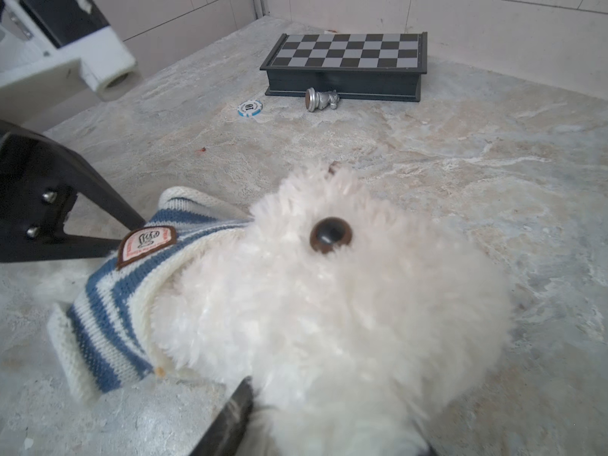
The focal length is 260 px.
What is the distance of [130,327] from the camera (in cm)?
11.3

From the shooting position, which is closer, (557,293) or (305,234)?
(305,234)

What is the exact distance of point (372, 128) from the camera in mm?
369

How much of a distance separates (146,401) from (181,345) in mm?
151

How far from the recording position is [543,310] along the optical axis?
0.207 meters

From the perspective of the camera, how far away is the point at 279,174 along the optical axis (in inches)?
13.21

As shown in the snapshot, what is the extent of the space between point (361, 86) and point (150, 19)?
483 mm

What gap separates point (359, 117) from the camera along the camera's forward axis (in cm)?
38.6

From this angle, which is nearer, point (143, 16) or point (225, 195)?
point (225, 195)

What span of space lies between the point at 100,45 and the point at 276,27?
22.66 inches

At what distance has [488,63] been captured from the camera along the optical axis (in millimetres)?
444

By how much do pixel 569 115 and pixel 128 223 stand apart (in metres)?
0.512

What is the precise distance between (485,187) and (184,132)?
42.3cm

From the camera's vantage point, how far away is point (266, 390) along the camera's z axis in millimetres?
70

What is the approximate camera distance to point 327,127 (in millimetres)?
382

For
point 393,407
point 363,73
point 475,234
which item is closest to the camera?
point 393,407

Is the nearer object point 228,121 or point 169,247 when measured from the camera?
point 169,247

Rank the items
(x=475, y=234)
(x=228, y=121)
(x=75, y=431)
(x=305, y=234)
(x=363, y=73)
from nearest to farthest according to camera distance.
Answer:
1. (x=305, y=234)
2. (x=75, y=431)
3. (x=475, y=234)
4. (x=363, y=73)
5. (x=228, y=121)

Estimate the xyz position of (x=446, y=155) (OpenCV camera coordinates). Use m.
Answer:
(0.178, -0.083, 0.323)

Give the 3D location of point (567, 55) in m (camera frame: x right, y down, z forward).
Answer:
(0.376, -0.229, 0.379)

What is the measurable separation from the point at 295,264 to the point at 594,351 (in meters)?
0.257

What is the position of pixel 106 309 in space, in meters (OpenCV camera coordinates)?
(-0.093, 0.036, 0.121)

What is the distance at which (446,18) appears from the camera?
0.453 meters
